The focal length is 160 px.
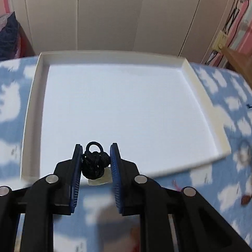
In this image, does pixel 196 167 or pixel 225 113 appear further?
pixel 225 113

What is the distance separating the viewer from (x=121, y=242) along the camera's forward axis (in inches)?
6.89

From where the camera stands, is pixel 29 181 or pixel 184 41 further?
pixel 184 41

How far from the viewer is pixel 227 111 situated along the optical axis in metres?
0.345

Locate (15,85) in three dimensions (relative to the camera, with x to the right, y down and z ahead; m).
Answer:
(-0.206, -0.073, 0.246)

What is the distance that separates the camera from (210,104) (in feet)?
0.970

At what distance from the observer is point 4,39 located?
0.604 meters

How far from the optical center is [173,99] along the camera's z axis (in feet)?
1.044

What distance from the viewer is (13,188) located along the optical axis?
0.557 ft

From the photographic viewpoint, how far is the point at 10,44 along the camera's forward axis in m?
0.627

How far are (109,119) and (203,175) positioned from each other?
0.192 meters

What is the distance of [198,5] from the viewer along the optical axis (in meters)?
0.823

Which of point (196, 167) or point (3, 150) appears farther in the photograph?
point (196, 167)

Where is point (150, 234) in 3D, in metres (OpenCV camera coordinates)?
(0.011, 0.039, 0.048)

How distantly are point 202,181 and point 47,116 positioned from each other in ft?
0.934

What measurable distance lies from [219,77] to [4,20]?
1.313 metres

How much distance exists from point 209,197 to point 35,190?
0.274 metres
